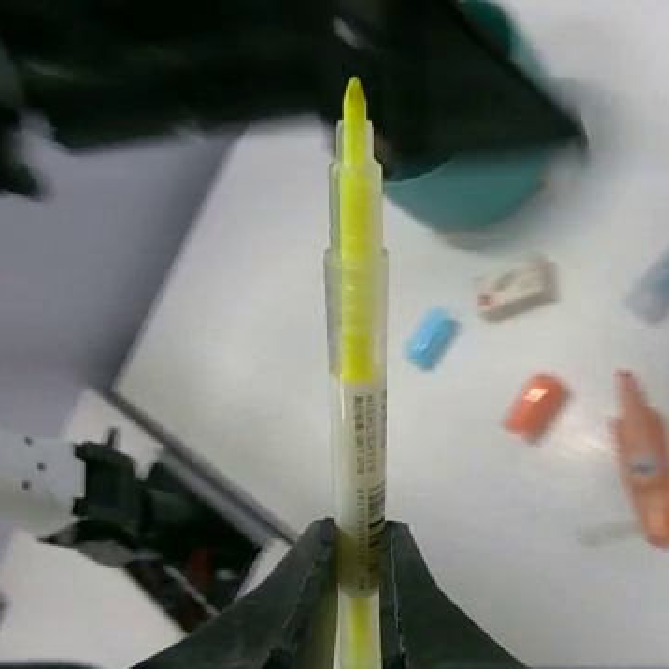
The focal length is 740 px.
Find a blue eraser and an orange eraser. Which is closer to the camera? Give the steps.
Blue eraser: pixel (436, 331), depth ~ 55.9 cm
Orange eraser: pixel (544, 393), depth ~ 48.6 cm
Comparison: 48.6 < 55.9
Answer: orange eraser
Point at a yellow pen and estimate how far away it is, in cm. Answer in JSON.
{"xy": [357, 322], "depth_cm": 11.4}
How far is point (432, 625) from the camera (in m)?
0.091
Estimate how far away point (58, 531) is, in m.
0.560
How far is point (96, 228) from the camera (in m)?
0.814
